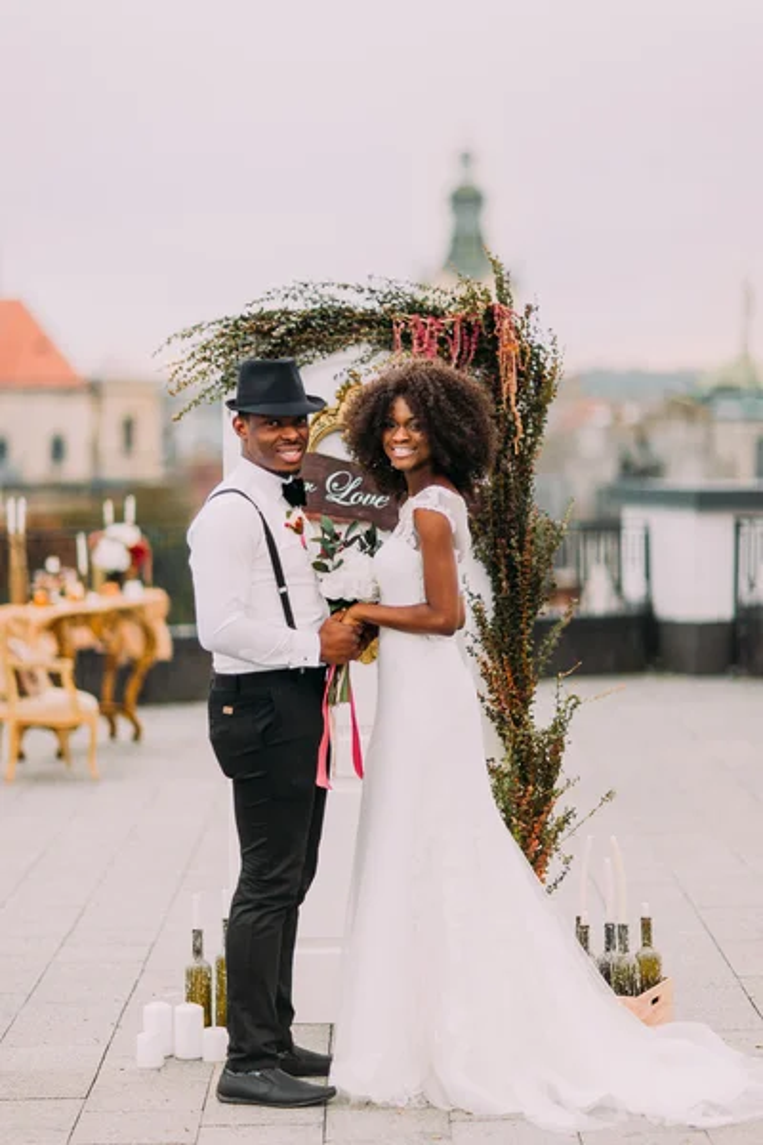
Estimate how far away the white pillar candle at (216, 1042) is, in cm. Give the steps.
Endpoints: (214, 1026), (214, 1063)
Real span ~ 10.4 cm
Span in the image = 1063 - 1026 = 37 px
Focal length ~ 1800 px
Distance = focal length * real span / span in the image = 1800 * 10.4 / 37 = 505.9 cm
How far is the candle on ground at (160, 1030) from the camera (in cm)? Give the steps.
Endpoints: (165, 1001), (165, 1057)
Real span ~ 15.8 cm
Span in the image = 1057 - 1001 = 56 px
Distance = focal length * real span / span in the image = 1800 * 15.8 / 56 = 507.9 cm
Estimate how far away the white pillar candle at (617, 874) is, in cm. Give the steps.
Endpoints: (615, 837), (622, 923)
Real span ~ 25.1 cm
Span in the image = sqrt((622 - 615)**2 + (923 - 837)**2) = 86 px
Distance = focal length * real span / span in the image = 1800 * 25.1 / 86 = 525.3 cm
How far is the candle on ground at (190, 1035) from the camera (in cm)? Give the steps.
Endpoints: (188, 1003), (188, 1060)
Real span ~ 16.1 cm
Span in the image = 1060 - 1003 = 57 px
Distance = focal length * real span / span in the image = 1800 * 16.1 / 57 = 508.4 cm
